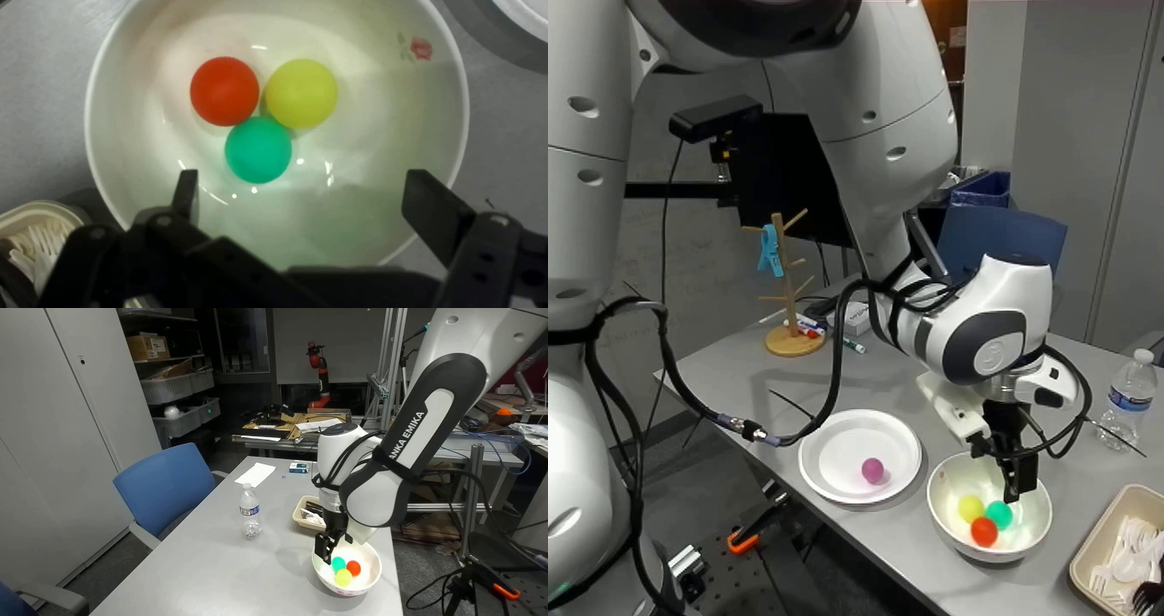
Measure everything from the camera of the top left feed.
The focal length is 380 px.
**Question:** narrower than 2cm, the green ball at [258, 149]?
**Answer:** No

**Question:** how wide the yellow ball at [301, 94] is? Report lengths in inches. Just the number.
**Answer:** 1.6

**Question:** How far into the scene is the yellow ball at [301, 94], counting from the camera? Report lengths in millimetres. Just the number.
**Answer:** 209

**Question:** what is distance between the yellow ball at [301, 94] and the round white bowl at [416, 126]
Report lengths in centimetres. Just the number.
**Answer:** 6.1

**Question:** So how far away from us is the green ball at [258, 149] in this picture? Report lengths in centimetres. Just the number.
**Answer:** 21.6

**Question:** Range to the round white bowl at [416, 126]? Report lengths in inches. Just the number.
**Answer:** 7.8

